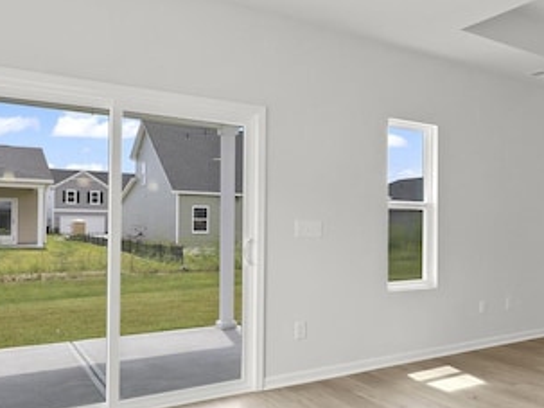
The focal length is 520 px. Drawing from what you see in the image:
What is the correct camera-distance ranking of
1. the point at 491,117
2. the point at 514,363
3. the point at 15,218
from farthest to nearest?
the point at 491,117 > the point at 514,363 > the point at 15,218

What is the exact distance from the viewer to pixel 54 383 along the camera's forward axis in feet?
12.2

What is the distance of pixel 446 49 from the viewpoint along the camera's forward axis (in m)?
4.54

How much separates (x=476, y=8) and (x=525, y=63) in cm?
145

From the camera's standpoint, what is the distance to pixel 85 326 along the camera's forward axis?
12.0 ft

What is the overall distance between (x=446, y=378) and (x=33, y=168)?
329 centimetres

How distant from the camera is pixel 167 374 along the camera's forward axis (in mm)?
3972

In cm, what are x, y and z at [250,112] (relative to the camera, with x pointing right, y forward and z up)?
(-12, 399, 67)

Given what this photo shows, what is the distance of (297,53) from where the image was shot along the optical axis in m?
4.15

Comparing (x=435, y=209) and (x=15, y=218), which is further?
(x=435, y=209)

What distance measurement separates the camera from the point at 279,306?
3.99 m

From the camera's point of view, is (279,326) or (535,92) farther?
(535,92)

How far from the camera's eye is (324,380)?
13.4ft

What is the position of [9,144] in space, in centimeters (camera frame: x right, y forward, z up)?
(-151, 352, 35)

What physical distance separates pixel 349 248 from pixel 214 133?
1397mm

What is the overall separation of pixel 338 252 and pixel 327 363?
35.5 inches

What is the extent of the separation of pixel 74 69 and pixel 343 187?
2045mm

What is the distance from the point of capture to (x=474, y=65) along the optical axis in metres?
4.93

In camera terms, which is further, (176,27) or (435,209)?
(435,209)

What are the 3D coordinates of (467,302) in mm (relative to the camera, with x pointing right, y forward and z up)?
(1963, 4872, -992)

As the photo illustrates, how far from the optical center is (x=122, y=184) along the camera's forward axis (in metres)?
3.69

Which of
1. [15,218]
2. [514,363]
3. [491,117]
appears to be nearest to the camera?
[15,218]

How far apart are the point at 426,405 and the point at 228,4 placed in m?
3.17
